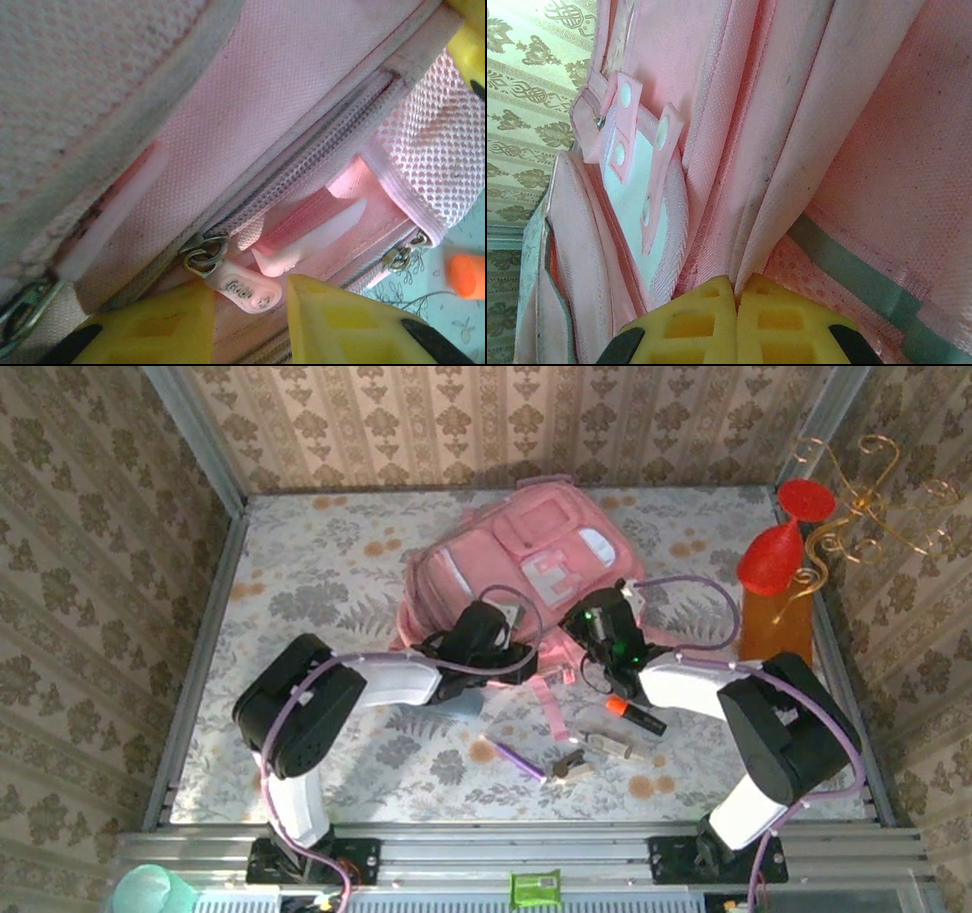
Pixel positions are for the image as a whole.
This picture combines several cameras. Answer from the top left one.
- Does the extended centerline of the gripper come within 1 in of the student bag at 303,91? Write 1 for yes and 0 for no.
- 0
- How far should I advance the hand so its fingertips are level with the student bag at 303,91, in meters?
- 0.012 m.
